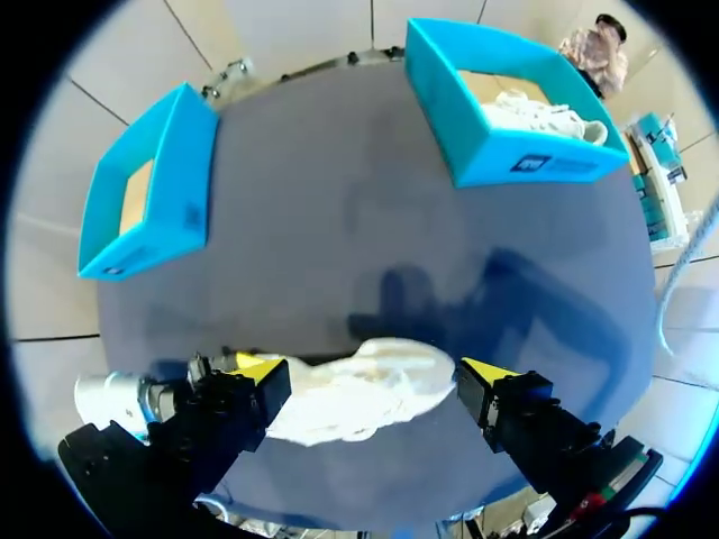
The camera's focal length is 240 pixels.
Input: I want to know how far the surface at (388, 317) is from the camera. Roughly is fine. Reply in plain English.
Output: The distance between the lens and the surface at (388, 317) is 31 centimetres.
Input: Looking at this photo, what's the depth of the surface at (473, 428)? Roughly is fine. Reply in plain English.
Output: The camera is separated from the surface at (473, 428) by 30 centimetres.
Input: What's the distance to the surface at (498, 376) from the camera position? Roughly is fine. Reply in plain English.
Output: The distance between the lens and the surface at (498, 376) is 8 centimetres.
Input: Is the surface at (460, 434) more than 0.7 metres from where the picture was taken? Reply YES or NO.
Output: NO
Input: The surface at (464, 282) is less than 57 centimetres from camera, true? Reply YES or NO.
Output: YES
